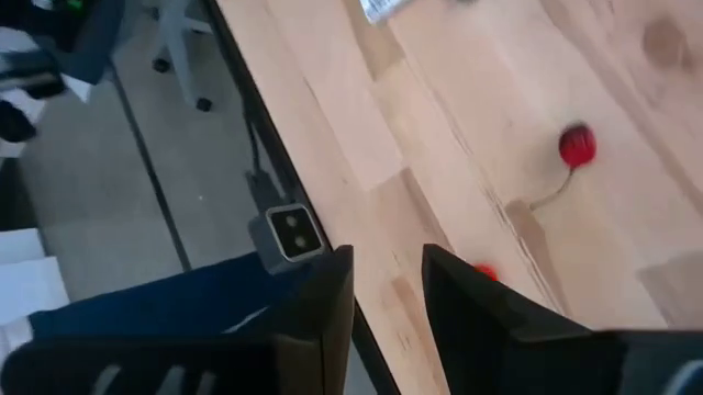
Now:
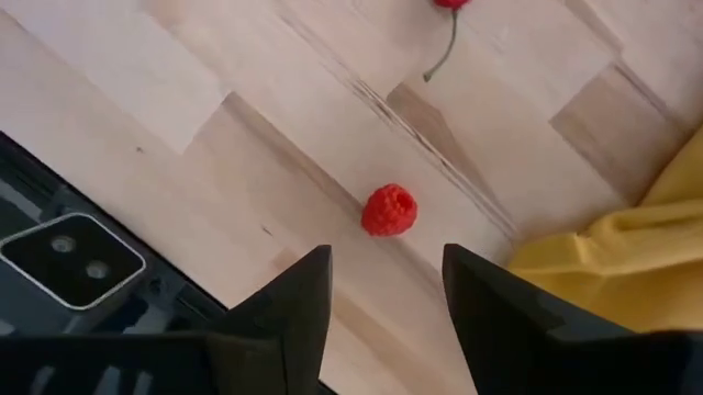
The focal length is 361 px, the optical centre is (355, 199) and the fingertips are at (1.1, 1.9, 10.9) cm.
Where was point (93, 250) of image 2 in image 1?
[301, 229]
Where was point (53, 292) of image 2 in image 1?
[280, 245]
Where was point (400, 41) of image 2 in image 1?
[527, 170]
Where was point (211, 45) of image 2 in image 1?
[406, 135]
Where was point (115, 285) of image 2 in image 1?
[305, 254]
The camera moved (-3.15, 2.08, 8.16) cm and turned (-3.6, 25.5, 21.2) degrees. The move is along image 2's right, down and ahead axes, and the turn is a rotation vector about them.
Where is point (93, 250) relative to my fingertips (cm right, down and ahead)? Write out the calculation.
Match in image 1: (301, 229)
Lens distortion: small, but the parallax is too slight for a reliable depth
Depth by eye: about 16.4 cm
Right of the camera: about -12.1 cm
Down from the camera: about 2.4 cm
Offset = (right, down, depth) - fingertips = (-12.1, 2.4, 16.4) - (1.1, 1.9, 10.9) = (-13.2, 0.5, 5.5) cm
Between the fingers? no
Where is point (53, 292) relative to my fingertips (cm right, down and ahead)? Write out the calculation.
Match in image 1: (280, 245)
Lens distortion: small
Without the rotation = (280, 245) rotated by (3.6, -25.5, -21.2) degrees = (112, 292)
Disparity in x = 112 - 53 = 59 px
Pixels from centre = 112 - 355 = -243 px
Depth = (focal length * move right - pixels from centre * move ahead) / disparity = (361 * (-3.15) - (-243) * 8.16) / 59 = (-1137.15 - (-1982.88)) / 59 = 845.73 / 59 = 14.3 cm
Right of the camera: about -12.2 cm
Down from the camera: about 3.7 cm
Offset = (right, down, depth) - fingertips = (-12.2, 3.7, 14.3) - (1.1, 1.9, 10.9) = (-13.3, 1.8, 3.4) cm
Between the fingers? no
